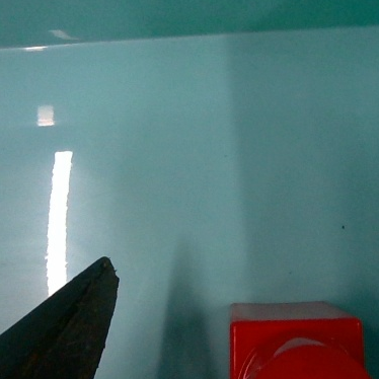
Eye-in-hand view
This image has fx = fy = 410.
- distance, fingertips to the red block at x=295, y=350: 2.7 cm.
